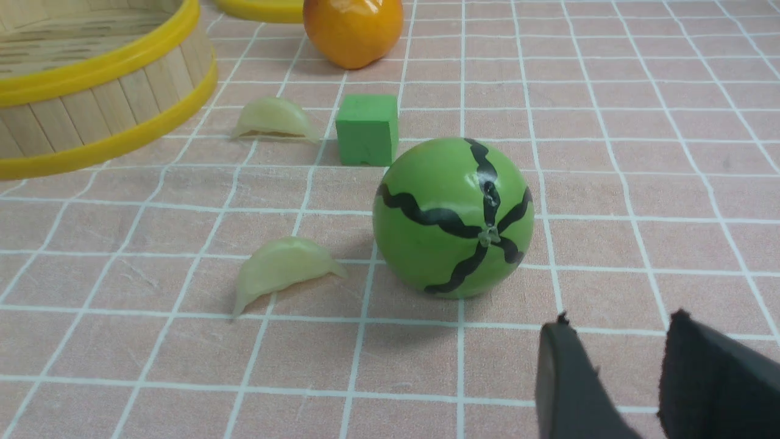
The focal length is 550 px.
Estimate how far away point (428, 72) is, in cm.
45.7
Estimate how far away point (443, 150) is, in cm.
24.4
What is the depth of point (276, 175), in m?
0.36
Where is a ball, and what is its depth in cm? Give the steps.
Position in the image: (453, 202)
Opposite edges: (373, 218), (533, 218)
Span in pixels = 533 − 373 = 160 px
Physical span ≈ 7.2 cm
Distance from the camera = focal length × physical span / span in pixels = 550 × 7.2 / 160 = 24.8 cm
